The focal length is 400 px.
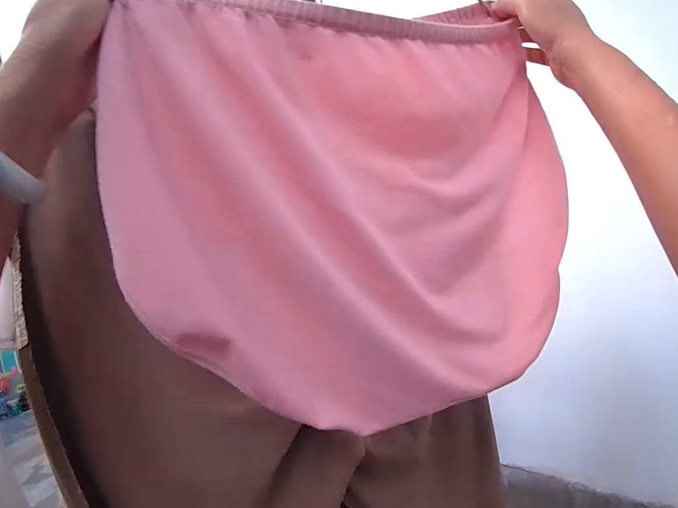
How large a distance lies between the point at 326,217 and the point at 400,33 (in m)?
0.130

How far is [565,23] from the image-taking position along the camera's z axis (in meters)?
0.236

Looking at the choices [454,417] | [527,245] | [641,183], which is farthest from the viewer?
[454,417]

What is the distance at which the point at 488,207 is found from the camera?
0.279 m

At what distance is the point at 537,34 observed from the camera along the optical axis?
0.258 meters

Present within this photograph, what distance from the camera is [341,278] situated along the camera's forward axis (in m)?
0.214

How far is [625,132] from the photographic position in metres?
0.201

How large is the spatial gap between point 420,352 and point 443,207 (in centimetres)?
9.5

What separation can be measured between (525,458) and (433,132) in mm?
749

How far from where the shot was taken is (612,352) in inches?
21.87

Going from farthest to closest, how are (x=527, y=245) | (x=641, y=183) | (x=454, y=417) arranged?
(x=454, y=417) → (x=527, y=245) → (x=641, y=183)

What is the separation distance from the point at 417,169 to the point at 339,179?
0.057m

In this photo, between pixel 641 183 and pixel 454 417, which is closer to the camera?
pixel 641 183

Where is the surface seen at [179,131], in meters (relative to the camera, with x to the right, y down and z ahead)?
(-0.076, -0.060, 0.175)

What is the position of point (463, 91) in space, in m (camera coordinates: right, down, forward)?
(0.082, -0.118, 0.257)

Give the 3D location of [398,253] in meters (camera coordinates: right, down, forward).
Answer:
(0.035, 0.000, 0.239)

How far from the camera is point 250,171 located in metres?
0.193

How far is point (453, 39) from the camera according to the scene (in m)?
0.248

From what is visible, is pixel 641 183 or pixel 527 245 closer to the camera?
pixel 641 183

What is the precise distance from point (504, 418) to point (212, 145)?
795 mm

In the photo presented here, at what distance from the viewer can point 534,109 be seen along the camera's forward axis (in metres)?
0.311

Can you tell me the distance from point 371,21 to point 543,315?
0.242 metres
